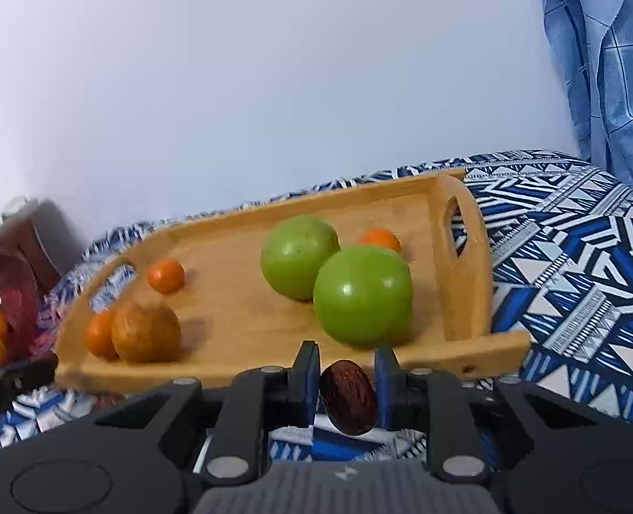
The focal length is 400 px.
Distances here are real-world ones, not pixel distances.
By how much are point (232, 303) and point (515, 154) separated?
0.42 m

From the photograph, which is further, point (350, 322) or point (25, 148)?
point (25, 148)

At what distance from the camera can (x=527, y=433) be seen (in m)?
0.06

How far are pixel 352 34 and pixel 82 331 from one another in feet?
1.61

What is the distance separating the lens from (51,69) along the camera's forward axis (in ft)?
1.78

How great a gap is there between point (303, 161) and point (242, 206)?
0.385ft

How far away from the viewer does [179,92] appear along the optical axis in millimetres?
562

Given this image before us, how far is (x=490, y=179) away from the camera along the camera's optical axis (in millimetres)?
422

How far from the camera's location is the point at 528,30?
46.2cm

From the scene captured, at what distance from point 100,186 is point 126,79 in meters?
0.20

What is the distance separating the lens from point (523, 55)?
483mm

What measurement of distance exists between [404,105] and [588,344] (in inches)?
17.63

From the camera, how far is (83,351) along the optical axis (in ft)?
1.03

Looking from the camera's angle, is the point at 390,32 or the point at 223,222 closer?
the point at 223,222

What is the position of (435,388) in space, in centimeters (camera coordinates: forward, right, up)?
(8.7, 2.7, -3.1)

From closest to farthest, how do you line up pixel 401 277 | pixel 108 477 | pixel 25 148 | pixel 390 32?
1. pixel 108 477
2. pixel 401 277
3. pixel 390 32
4. pixel 25 148

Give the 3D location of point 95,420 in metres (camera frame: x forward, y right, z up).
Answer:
(0.069, -0.046, -0.033)

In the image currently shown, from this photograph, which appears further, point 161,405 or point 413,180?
point 413,180

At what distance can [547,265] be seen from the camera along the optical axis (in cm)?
26.1

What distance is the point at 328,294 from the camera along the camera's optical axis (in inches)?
8.39

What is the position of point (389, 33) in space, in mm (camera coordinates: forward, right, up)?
(494, 97, 310)

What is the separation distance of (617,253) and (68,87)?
0.79 m

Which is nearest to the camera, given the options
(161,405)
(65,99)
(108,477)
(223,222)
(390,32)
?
(108,477)
